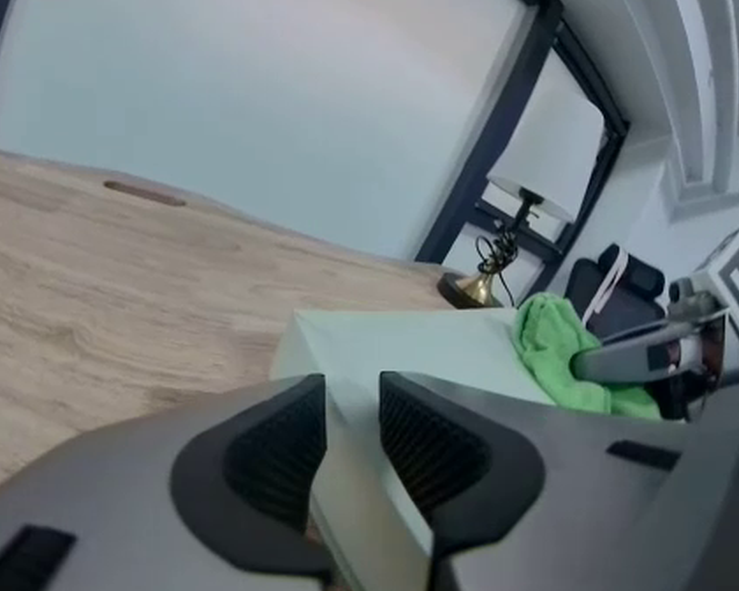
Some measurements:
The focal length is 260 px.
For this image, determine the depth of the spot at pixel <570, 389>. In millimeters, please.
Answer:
Roughly 182 mm
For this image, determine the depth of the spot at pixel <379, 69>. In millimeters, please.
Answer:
Roughly 570 mm
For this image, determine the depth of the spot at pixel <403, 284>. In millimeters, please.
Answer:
Roughly 418 mm
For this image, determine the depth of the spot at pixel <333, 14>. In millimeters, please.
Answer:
Roughly 443 mm
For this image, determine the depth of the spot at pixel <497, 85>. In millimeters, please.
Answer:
Roughly 690 mm
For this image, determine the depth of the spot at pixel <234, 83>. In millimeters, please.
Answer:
Roughly 479 mm
